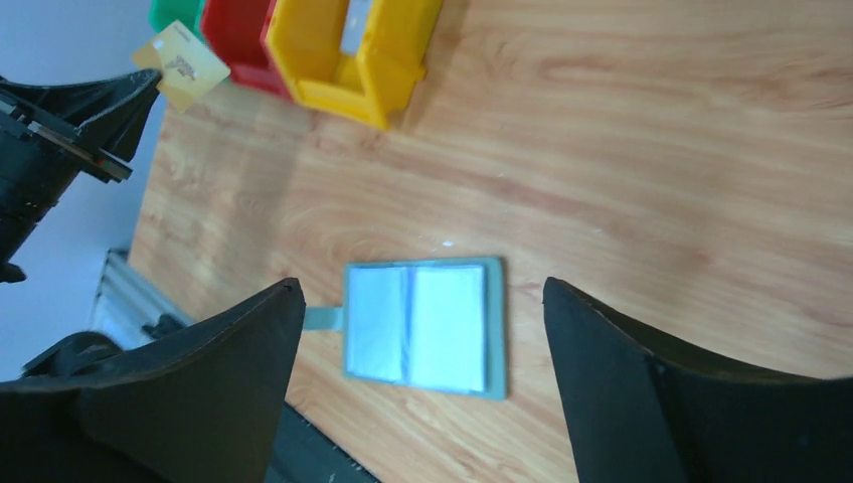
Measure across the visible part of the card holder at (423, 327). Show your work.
Real span: about 10.0 cm
Edge pixels: (424, 261), (424, 388)
Span in pixels = 388 - 261 = 127 px
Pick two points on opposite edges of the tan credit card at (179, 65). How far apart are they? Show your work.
Real span: about 5.3 cm
Edge pixels: (157, 86), (204, 44)
Span in pixels = sqrt((204 - 157)^2 + (86 - 44)^2) = 63 px
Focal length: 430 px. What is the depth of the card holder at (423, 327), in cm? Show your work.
Distance = focal length * real span / span in pixels = 430 * 10.0 / 127 = 33.9 cm
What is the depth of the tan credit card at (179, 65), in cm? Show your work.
Distance = focal length * real span / span in pixels = 430 * 5.3 / 63 = 36.2 cm
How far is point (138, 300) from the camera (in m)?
0.62
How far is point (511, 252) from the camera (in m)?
0.32
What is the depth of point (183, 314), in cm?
55.7
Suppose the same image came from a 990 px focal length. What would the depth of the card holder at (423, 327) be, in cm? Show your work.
Distance = focal length * real span / span in pixels = 990 * 10.0 / 127 = 78.0 cm
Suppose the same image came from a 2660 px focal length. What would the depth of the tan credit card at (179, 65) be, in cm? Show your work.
Distance = focal length * real span / span in pixels = 2660 * 5.3 / 63 = 223.8 cm
